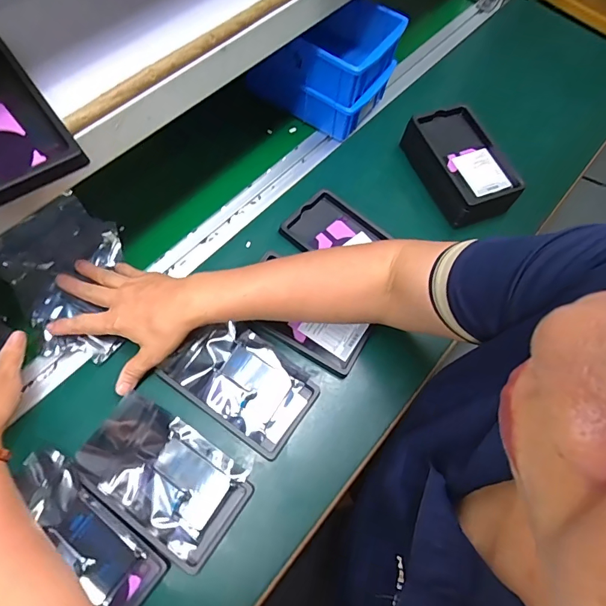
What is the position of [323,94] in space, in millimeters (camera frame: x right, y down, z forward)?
(27, -281, 572)

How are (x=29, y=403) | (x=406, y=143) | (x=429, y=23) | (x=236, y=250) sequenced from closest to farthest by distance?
(x=29, y=403) < (x=236, y=250) < (x=406, y=143) < (x=429, y=23)

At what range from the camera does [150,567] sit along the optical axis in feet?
1.29

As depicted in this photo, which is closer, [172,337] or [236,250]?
[172,337]

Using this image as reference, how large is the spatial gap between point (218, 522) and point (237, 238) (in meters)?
0.33

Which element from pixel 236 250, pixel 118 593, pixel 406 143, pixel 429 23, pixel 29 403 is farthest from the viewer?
pixel 429 23

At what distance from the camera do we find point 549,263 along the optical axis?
28.0 centimetres

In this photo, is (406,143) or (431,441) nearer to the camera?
(431,441)

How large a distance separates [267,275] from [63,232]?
0.27m

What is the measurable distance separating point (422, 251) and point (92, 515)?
399 mm

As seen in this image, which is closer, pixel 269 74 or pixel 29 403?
pixel 29 403

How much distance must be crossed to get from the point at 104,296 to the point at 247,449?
0.22 metres

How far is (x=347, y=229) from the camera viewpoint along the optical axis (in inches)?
22.08

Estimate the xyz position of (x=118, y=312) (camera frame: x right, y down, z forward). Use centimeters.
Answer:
(-18.6, 1.0, 42.6)

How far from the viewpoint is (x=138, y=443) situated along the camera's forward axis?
1.397ft

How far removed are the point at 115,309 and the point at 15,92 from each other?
200 millimetres

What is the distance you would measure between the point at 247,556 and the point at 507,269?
0.35 meters

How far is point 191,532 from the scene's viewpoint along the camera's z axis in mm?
406

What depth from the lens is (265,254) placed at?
52.9 cm

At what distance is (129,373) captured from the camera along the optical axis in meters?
0.44

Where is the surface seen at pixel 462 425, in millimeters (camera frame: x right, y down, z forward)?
(107, 83, 285)

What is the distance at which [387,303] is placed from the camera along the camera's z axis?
1.370 feet

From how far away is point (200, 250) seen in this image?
0.54 m
